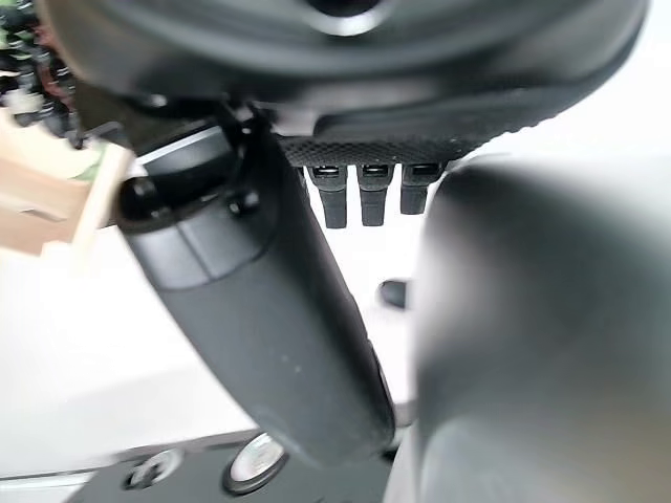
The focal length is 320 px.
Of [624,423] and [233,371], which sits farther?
[624,423]

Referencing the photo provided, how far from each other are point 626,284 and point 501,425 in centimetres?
9.8

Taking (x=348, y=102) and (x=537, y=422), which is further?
(x=537, y=422)

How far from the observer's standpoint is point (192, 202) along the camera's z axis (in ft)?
0.175

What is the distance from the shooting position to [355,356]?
8.4 cm

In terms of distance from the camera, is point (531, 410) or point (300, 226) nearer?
point (300, 226)

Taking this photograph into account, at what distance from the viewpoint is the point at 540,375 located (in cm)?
15.1

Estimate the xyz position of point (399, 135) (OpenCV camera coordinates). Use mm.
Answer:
(13, -25, 63)

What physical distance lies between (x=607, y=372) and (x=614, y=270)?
0.063 m

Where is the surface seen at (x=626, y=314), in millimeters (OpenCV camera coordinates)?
(141, 27, 151)

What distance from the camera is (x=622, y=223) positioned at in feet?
0.641

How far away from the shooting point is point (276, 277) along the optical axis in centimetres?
6.1

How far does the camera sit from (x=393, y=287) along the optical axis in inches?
24.46

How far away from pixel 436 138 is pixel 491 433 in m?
0.145

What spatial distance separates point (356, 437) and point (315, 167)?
9.1 cm

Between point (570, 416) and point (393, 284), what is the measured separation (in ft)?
1.598

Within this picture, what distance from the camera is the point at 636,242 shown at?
0.181m

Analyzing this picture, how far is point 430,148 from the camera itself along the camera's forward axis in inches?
3.54

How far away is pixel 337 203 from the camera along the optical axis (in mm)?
168

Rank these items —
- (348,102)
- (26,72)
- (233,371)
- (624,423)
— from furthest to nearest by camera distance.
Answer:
(26,72) → (624,423) → (233,371) → (348,102)

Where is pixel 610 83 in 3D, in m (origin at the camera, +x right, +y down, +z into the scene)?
(0.391, -0.249, 0.440)

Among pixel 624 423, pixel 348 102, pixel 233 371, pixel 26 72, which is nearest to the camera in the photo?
pixel 348 102
